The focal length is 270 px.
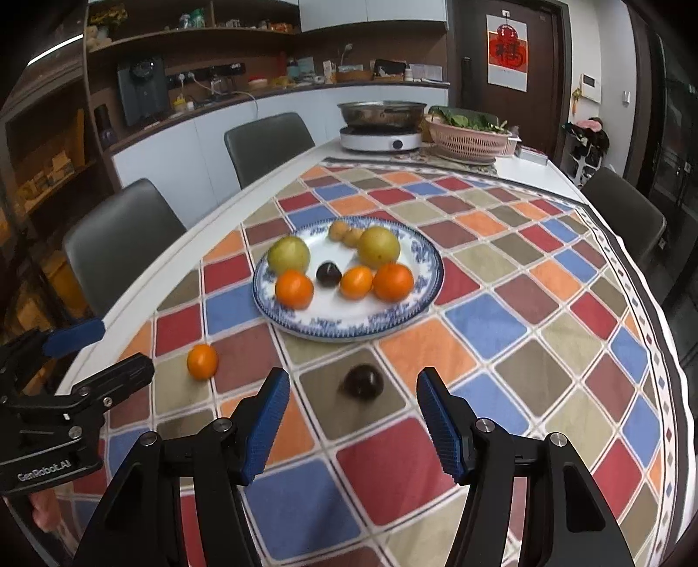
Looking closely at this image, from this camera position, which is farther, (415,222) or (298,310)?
(415,222)

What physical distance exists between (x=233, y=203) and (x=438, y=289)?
0.47 meters

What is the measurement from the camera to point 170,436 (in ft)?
0.58

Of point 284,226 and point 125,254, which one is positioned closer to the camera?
point 284,226

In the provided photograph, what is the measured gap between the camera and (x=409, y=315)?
243 mm

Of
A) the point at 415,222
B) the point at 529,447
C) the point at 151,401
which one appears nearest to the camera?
the point at 529,447

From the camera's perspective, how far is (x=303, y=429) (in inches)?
7.40

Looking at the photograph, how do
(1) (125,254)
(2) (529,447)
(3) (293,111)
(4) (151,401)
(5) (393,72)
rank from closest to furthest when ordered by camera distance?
(2) (529,447) < (4) (151,401) < (1) (125,254) < (3) (293,111) < (5) (393,72)

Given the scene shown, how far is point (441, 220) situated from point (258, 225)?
29.8 centimetres

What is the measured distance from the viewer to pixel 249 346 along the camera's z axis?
248 millimetres

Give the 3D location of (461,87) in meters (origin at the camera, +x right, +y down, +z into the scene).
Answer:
(0.851, -1.672, 1.489)

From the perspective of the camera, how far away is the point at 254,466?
2.63 inches

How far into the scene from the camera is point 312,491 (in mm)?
153

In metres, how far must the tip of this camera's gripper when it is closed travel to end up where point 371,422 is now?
0.08

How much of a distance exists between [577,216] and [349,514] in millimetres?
663

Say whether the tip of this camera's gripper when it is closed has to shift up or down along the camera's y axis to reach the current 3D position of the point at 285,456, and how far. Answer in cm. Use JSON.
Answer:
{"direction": "down", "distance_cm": 8.0}

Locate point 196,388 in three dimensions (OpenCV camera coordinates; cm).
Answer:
(-14.8, 8.4, 21.5)

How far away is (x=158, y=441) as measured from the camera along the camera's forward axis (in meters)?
0.06

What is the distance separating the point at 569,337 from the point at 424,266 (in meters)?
0.19

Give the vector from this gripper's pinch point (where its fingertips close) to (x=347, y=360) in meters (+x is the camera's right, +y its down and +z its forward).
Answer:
(-0.006, 0.016, 0.102)

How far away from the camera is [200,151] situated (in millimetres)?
841

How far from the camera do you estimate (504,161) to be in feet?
2.19

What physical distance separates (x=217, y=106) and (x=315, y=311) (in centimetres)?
115.2

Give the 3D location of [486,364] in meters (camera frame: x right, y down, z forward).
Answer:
(0.119, 0.057, 0.215)

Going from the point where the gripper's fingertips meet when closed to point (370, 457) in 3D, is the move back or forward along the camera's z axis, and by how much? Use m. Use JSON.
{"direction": "forward", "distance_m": 0.041}

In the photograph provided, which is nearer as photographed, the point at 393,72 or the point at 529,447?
the point at 529,447

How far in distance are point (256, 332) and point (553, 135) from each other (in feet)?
8.09
